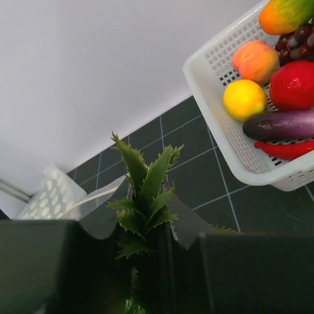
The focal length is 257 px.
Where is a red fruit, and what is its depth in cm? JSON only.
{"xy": [297, 85], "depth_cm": 35.7}
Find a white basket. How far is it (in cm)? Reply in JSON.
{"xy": [207, 112], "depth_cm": 38.4}
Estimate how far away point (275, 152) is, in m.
0.372
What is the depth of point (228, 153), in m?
0.319
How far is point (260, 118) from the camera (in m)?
0.388
